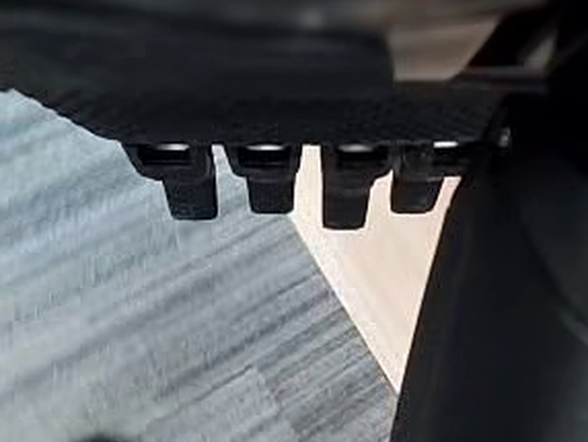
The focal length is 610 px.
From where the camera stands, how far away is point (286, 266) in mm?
648

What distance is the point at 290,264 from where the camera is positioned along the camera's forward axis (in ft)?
2.133

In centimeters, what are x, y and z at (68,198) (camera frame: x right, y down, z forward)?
(-21.9, -2.1, 61.3)

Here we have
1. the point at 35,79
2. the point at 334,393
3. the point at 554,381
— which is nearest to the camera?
the point at 554,381

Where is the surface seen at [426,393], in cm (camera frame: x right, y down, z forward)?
(1.3, 1.7, 5.9)

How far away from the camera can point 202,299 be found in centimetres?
61.4

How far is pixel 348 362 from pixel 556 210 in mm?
606

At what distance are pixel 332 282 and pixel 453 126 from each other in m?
0.570

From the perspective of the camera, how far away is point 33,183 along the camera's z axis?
0.608 meters

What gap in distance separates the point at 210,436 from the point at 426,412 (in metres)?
0.558

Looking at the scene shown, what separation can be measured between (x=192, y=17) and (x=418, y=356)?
3.9 centimetres

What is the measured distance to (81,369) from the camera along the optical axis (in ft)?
1.855

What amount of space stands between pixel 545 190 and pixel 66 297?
0.590 meters

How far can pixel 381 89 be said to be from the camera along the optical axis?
6.5 cm

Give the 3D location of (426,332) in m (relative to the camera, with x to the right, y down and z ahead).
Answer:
(0.014, 0.012, 0.063)

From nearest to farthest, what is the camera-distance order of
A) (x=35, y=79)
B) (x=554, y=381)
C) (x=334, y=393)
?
1. (x=554, y=381)
2. (x=35, y=79)
3. (x=334, y=393)

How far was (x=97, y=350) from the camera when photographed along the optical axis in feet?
1.885

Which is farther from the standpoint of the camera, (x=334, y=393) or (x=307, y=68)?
(x=334, y=393)

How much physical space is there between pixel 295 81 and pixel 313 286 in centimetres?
59.2

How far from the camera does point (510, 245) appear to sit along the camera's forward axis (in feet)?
0.162

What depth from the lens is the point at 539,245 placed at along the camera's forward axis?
0.154 ft

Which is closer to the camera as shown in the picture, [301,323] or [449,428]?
[449,428]
